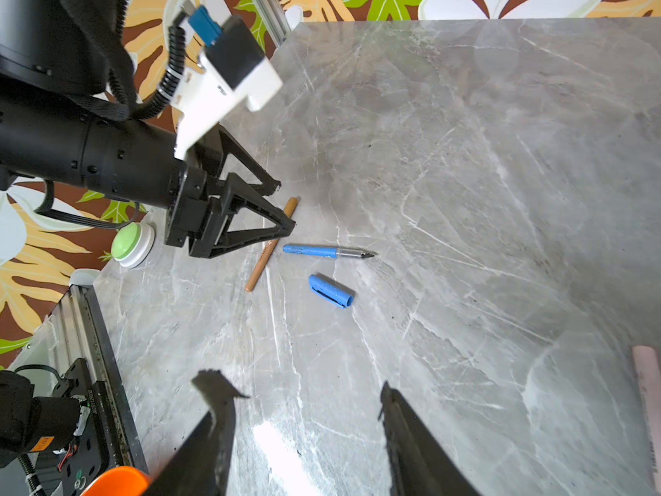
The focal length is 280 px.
**Which is farther out, the point at (293, 158) or the point at (311, 44)?
A) the point at (311, 44)
B) the point at (293, 158)**
A

**I'd like the distance from the camera to the point at (403, 243).
A) 18.4 centimetres
B) 31.5 centimetres
C) 10.7 centimetres**
B

**Find the depth of the point at (405, 139).
A) 37.2 centimetres
B) 297.4 centimetres
C) 74.3 centimetres
D) 148.7 centimetres**
A

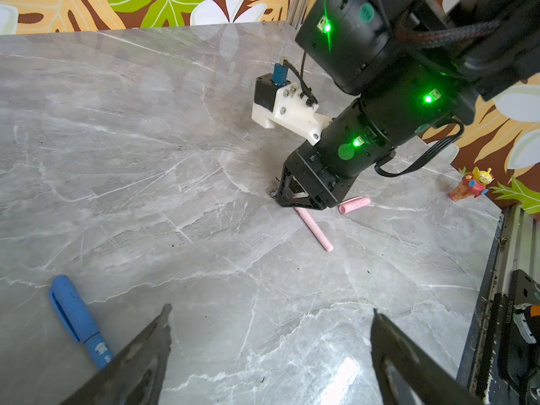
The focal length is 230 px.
**Which is farther out, the point at (362, 48) or the point at (427, 316)?
A) the point at (362, 48)
B) the point at (427, 316)**
B

**I'd like the distance from the camera to the point at (66, 78).
A) 31.8 centimetres
B) 45.0 centimetres**
A

**Find the depth of the point at (63, 41).
A) 62.1 centimetres
B) 35.3 centimetres
C) 109.3 centimetres**
B

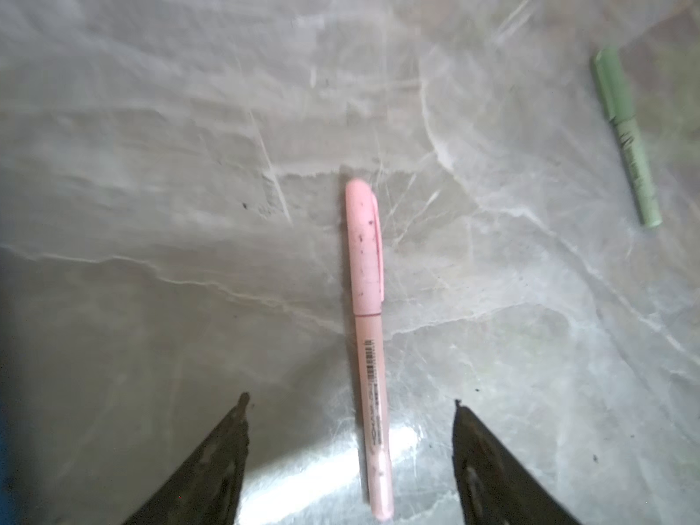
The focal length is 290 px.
**Which is farther out, the point at (209, 243) or the point at (508, 61)?
A) the point at (209, 243)
B) the point at (508, 61)**
B

**I'd like the distance from the camera to the point at (70, 507).
A) 4.9 centimetres
B) 19.5 centimetres
C) 39.1 centimetres
D) 9.7 centimetres**
D

**Find the depth of the point at (275, 175).
A) 13.5 centimetres
B) 4.4 centimetres
C) 7.7 centimetres**
A

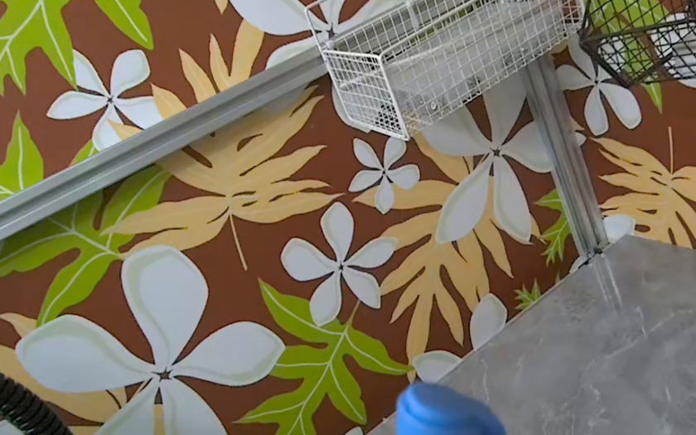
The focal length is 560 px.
**Which is farther out, the point at (47, 22) or the point at (470, 227)?
A) the point at (470, 227)
B) the point at (47, 22)**
A

**I'd like the distance from the camera to the point at (206, 296).
A) 67.9 centimetres
B) 143.7 centimetres**
A

**Find the depth of the point at (178, 411).
A) 68.3 centimetres
B) 15.7 centimetres
C) 32.7 centimetres
D) 7.5 centimetres**
A

